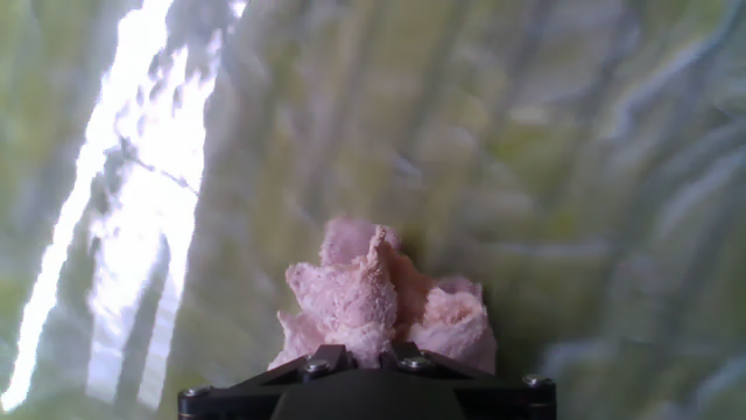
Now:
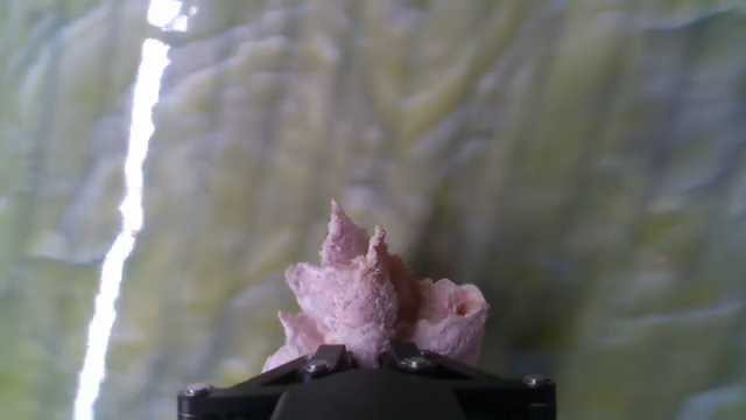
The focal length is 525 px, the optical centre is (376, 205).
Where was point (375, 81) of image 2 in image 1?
out of view
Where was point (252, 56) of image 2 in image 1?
out of view
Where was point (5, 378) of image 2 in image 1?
out of view
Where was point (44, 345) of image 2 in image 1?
out of view
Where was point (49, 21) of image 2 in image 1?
out of view
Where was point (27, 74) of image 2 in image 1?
out of view
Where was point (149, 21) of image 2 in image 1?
out of view
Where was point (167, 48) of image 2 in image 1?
out of view
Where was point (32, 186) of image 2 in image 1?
out of view
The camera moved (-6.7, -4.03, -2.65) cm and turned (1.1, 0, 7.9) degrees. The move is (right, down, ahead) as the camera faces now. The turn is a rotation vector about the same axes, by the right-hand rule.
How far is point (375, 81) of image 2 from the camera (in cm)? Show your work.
In image 1: out of view, so can't triangulate
Estimated depth ≈ 33.1 cm
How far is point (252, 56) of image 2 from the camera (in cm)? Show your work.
In image 1: out of view, so can't triangulate
Estimated depth ≈ 34.0 cm
